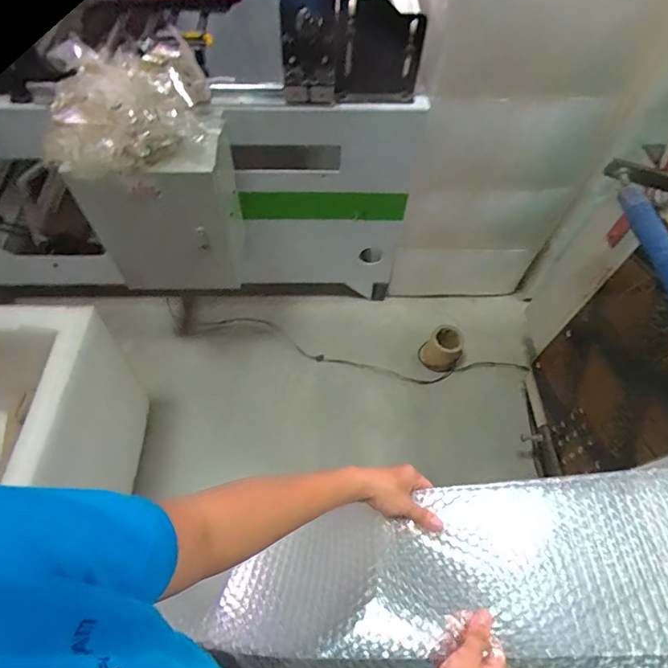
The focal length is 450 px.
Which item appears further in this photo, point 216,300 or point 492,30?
point 216,300

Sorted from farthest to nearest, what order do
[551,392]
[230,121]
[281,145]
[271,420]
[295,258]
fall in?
[271,420] > [295,258] > [551,392] > [281,145] > [230,121]

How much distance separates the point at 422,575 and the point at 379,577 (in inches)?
1.90

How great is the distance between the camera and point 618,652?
0.450 metres

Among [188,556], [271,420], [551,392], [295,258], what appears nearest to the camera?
[188,556]

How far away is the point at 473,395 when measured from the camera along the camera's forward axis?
1.448 m

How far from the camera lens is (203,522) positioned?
1.224 feet

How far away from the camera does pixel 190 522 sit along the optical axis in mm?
365

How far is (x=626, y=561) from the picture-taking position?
0.482m

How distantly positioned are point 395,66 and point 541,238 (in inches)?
28.29

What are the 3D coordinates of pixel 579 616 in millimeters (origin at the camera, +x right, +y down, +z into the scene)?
(250, 289, 466)

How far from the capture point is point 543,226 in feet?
4.481

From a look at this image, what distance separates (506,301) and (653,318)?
73.7cm

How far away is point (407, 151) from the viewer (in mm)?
1112

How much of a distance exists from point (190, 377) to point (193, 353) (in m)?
0.096

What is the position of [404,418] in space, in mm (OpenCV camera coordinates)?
(238, 285, 1531)

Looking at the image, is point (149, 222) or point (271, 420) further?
point (271, 420)

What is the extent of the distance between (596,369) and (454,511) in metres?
0.673

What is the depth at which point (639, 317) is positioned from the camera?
884 millimetres

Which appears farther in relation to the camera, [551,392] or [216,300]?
[216,300]

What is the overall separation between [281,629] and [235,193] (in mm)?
975

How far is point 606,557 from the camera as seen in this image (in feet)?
1.592

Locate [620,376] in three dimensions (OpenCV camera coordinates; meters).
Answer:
(0.593, 0.089, 0.951)
